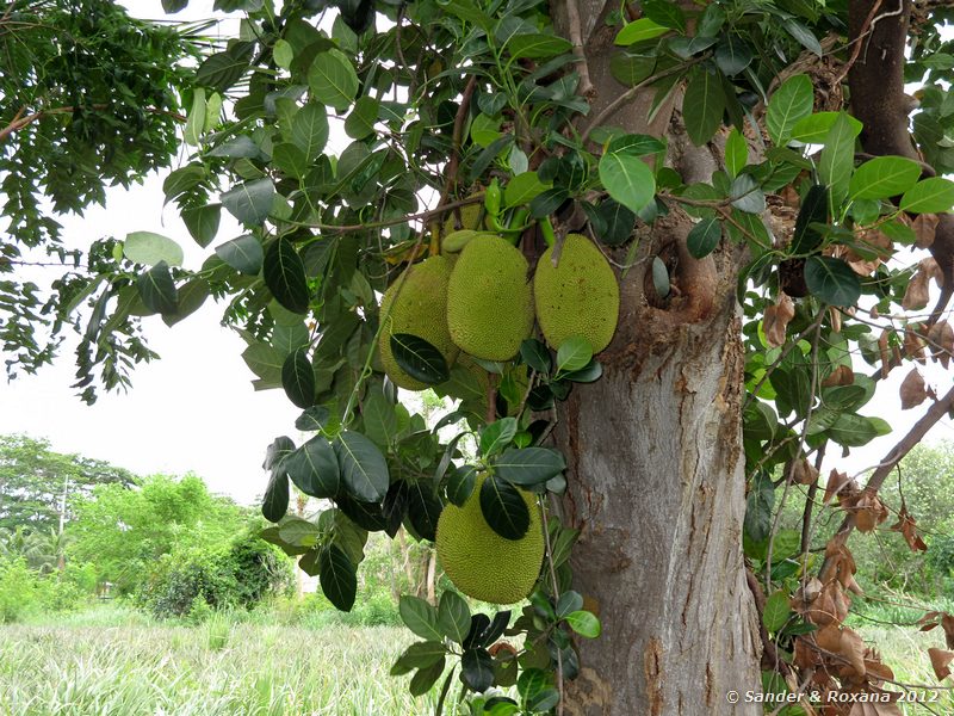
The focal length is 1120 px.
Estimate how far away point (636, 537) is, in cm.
290.1
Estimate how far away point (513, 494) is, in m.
2.712
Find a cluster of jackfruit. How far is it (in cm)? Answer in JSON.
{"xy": [499, 301], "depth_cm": 289.4}
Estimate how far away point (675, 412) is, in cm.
292.9
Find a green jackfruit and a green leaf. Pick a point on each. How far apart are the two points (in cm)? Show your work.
Green jackfruit: pixel (416, 315), depth ≈ 305.8 cm
Green leaf: pixel (838, 159), depth ≈ 261.1 cm
Difference across the image ≈ 106.6 cm
Depth difference = 305.8 - 261.1 = 44.7 cm
Distance = √(difference across the image² + depth difference²) = √(106.6² + 44.7²) = 115.6 cm
